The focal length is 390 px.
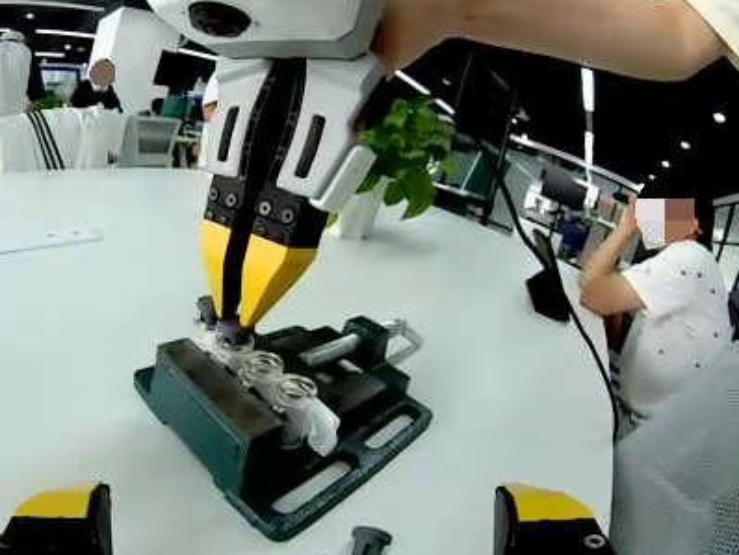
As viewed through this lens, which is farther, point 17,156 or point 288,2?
point 17,156

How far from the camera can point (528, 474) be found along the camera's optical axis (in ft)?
0.771

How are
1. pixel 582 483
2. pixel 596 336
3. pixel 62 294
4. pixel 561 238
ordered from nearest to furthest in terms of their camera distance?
1. pixel 582 483
2. pixel 62 294
3. pixel 596 336
4. pixel 561 238

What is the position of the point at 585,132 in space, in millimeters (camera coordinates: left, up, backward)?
(-3466, 2310, -5218)

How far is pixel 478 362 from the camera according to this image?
38.2 cm

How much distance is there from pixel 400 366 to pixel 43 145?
1.056m

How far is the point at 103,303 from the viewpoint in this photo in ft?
0.895

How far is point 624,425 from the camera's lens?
29.08 inches

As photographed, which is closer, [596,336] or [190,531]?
[190,531]

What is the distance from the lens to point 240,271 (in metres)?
0.178

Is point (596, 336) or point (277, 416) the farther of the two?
point (596, 336)

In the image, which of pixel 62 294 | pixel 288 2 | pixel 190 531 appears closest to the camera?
pixel 288 2

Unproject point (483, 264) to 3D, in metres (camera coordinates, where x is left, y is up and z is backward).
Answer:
(-0.270, 0.035, -0.903)

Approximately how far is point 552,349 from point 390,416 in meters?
0.342

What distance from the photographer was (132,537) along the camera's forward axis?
112 mm

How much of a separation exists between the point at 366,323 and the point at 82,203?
1.880 feet

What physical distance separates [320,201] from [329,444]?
107 mm

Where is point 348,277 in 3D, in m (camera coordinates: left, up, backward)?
(0.027, 0.000, -0.511)

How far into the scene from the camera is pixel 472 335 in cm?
45.1

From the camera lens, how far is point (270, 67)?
155 millimetres

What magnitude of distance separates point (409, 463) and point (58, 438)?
199 mm

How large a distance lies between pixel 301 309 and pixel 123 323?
0.171 m

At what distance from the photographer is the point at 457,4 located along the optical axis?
0.522ft
